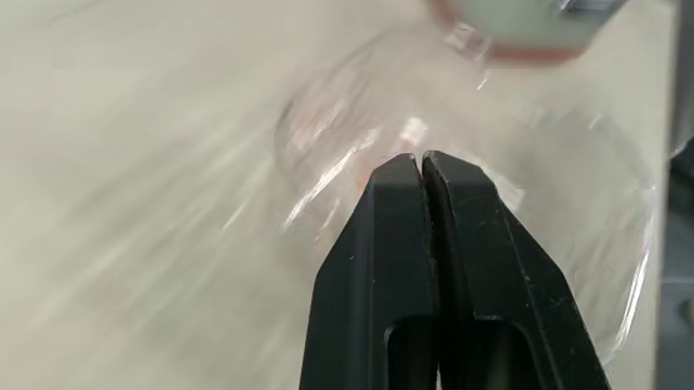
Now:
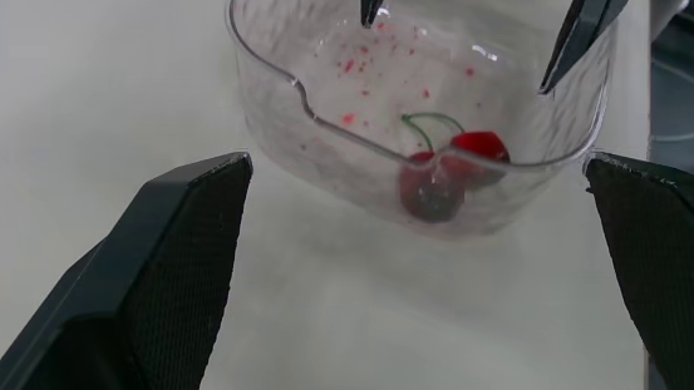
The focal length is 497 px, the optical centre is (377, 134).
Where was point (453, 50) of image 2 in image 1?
hidden
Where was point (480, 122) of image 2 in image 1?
hidden
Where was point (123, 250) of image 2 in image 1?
on the gripper
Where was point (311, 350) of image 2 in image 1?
out of view
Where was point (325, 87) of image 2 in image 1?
[341, 204]
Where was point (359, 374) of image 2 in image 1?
out of view
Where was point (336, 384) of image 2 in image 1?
out of view
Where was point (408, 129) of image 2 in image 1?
hidden
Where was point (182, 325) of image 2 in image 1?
on the gripper
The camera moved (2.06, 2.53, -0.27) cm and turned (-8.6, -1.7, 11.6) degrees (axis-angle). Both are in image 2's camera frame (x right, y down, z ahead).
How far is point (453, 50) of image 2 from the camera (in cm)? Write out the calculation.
Same point in image 1: hidden, so can't triangulate
Depth by eye ≈ 29.8 cm
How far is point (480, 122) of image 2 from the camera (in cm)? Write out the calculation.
Same point in image 1: hidden, so can't triangulate
Depth by eye ≈ 26.6 cm
